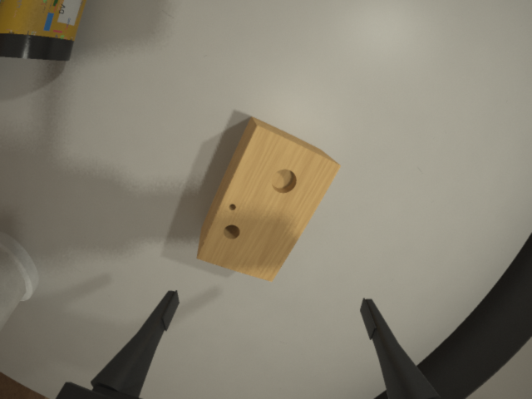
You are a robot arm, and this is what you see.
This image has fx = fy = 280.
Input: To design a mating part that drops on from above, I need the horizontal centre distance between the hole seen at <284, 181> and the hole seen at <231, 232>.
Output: Roughly 5.0cm.
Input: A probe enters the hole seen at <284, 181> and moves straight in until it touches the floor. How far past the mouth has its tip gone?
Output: Roughly 0.8cm.
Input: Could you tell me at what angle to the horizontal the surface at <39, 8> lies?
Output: Roughly 40 deg.
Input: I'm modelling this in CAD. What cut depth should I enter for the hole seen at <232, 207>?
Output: Roughly 0.8cm.
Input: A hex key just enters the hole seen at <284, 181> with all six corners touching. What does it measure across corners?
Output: Roughly 1.6cm.
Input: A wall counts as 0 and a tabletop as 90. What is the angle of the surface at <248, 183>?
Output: Roughly 90 deg.
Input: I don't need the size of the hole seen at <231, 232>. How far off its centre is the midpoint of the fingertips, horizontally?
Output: Roughly 2.5cm.
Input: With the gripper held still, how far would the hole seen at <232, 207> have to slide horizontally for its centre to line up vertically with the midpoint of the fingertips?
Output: Roughly 3.9cm.
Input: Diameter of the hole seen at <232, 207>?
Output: Roughly 0.5cm.
